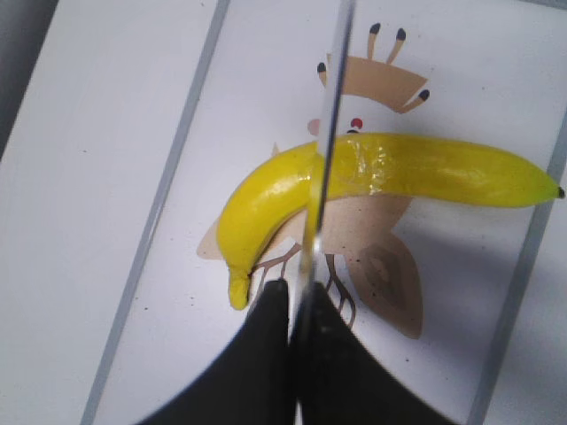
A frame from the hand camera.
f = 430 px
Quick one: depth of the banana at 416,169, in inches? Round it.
9 in

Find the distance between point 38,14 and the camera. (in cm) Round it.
32 cm

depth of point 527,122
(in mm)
242 mm

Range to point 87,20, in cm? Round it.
30 cm

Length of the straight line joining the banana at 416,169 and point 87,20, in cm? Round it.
24 cm

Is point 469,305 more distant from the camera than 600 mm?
no

